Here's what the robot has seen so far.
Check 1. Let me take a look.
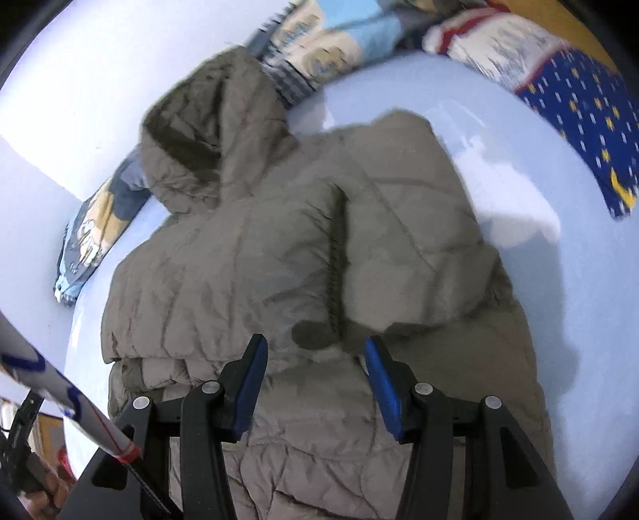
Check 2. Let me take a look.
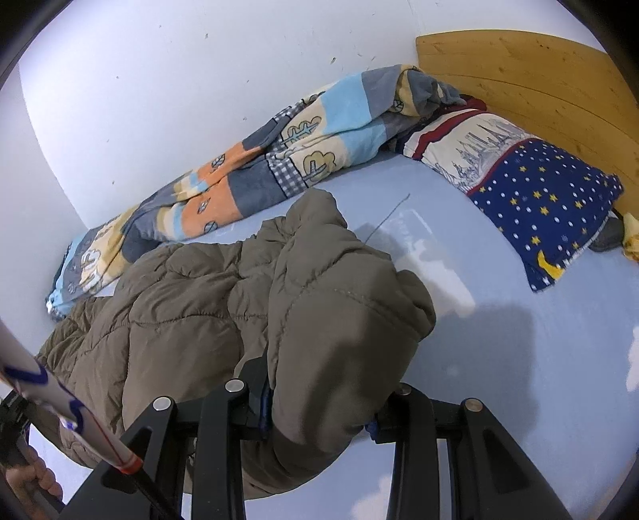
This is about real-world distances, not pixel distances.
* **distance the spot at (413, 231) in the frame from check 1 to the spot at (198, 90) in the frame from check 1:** 16.6 inches
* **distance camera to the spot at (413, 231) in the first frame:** 5.8 inches
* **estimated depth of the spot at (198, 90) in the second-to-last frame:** 11.7 inches
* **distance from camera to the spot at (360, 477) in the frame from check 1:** 4.3 inches
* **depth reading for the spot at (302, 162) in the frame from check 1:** 10.1 inches
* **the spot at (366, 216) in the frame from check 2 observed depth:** 17.6 inches
